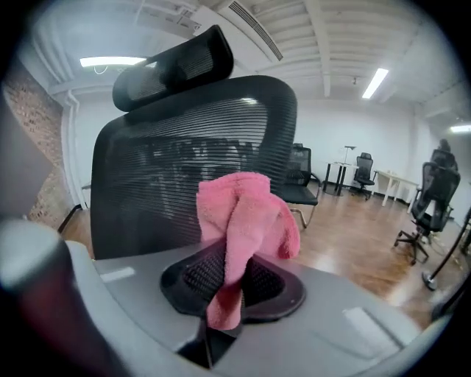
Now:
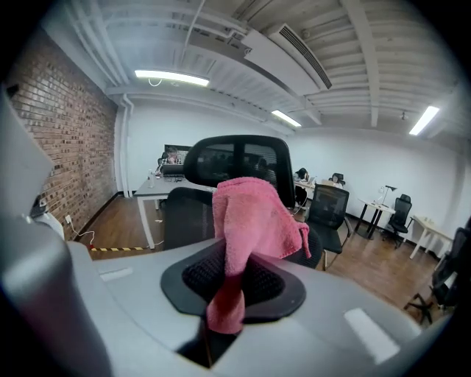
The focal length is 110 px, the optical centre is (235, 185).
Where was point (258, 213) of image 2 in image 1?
moved
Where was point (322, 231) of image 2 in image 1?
[293, 189]
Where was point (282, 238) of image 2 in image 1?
moved
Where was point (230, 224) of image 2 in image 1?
moved
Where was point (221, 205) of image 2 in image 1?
moved
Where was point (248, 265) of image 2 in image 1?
on the gripper
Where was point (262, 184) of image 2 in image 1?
moved
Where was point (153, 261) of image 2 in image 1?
on the gripper
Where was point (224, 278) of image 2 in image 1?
on the gripper
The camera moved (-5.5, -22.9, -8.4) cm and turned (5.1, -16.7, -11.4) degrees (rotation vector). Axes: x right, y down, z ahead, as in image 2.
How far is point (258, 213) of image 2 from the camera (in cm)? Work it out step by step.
Same point in image 1: it moved, so can't triangulate
Depth by eye ≈ 9.1 cm
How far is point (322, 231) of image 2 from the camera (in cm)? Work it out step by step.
Same point in image 1: (293, 189)
Lens distortion: too large to triangulate
Depth by eye ≈ 104.4 cm
